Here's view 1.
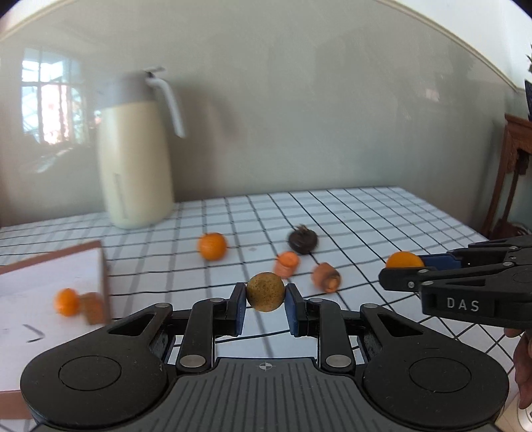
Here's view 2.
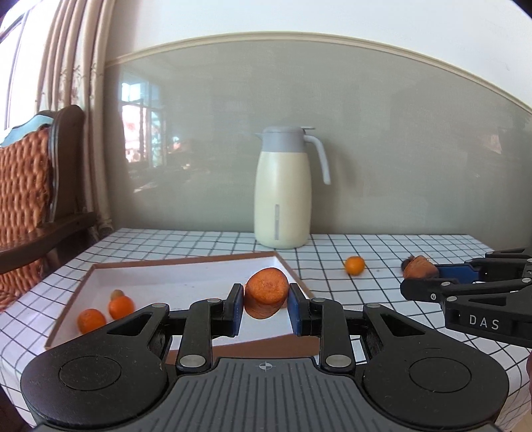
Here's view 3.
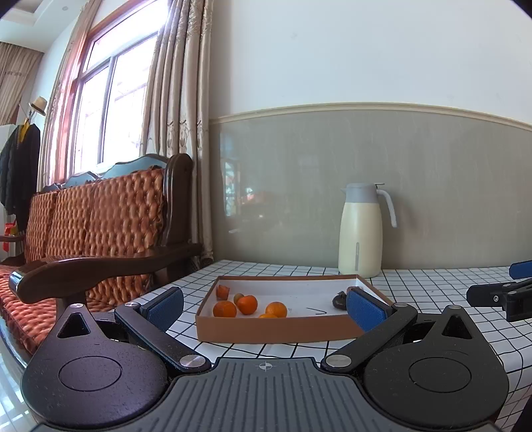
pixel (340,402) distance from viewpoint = 4 cm
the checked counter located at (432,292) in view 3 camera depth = 51 cm
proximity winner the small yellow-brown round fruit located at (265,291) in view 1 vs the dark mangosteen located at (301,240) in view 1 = the small yellow-brown round fruit
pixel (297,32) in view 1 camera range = 42 cm
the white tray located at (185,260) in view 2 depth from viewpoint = 40 cm
